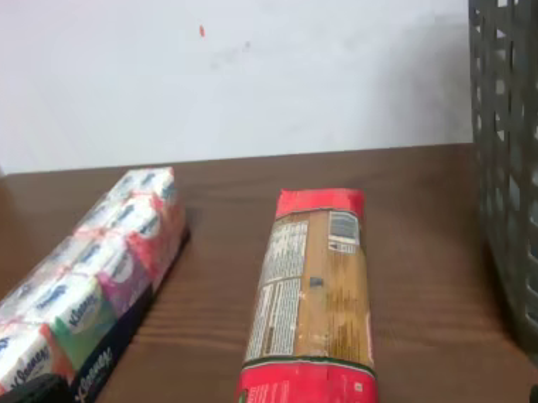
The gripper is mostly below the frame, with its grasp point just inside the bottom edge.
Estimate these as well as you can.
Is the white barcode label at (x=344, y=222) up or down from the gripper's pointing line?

Go down.

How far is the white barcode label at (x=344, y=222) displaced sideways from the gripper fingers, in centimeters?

Probably 3.9 cm right.

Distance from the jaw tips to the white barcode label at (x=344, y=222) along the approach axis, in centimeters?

Looks like 31.2 cm.

